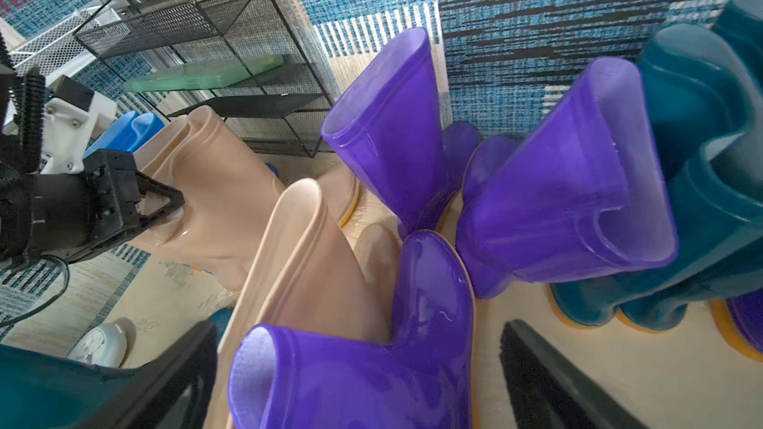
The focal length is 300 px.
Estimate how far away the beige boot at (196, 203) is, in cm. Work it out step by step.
True size ≈ 17.2 cm
Edges: (171, 258), (231, 130)
Apparent size = √((231 - 171)² + (258 - 130)²) = 141 px
Depth = focal length × true size / apparent size = 300 × 17.2 / 141 = 36.6 cm
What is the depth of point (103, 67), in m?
0.622
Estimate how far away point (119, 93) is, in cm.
64.8
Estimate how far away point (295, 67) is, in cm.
56.4
